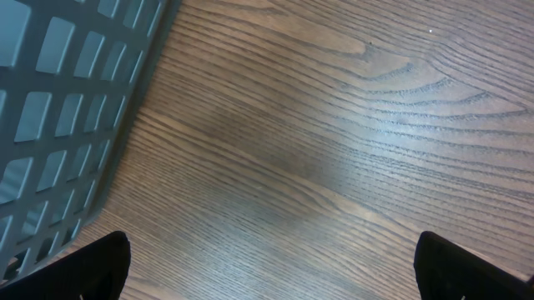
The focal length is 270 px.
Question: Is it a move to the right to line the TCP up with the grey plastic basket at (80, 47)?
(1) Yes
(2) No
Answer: (2)

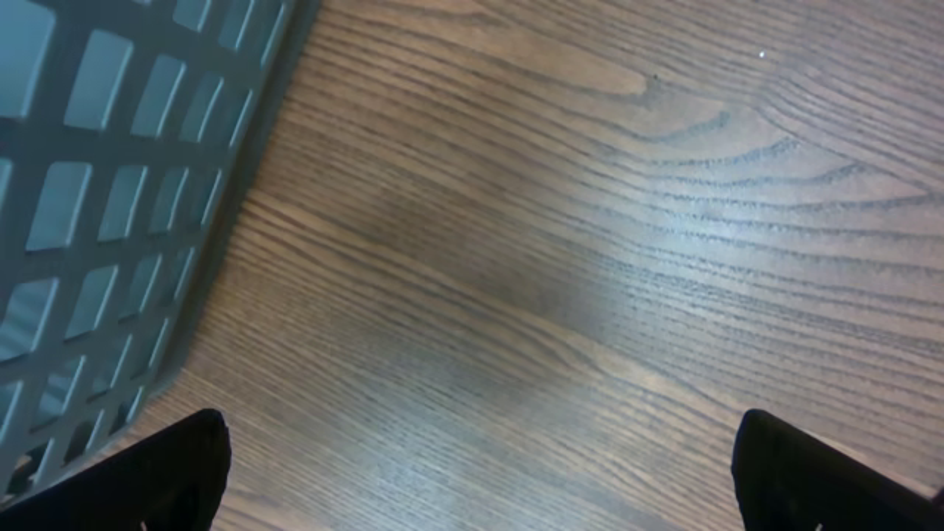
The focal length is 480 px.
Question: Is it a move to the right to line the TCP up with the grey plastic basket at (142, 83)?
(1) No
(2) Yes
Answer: (1)

